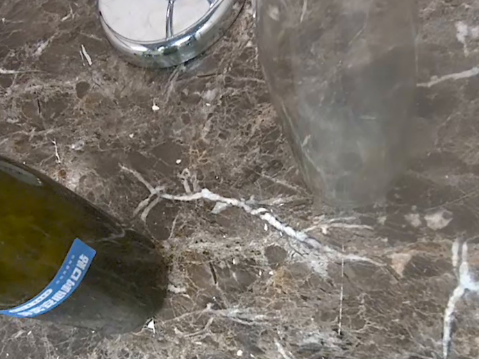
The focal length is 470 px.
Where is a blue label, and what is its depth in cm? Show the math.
Position in the image: (53, 285)
Opposite edges: (19, 317), (92, 249)
Apparent size = sqrt((92 - 19)^2 + (317 - 249)^2) = 100 px
True size ≈ 5.2 cm
Depth = focal length * true size / apparent size = 470 * 5.2 / 100 = 24.4 cm
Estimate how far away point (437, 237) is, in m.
0.307
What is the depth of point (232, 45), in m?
0.400
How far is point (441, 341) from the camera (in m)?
0.291
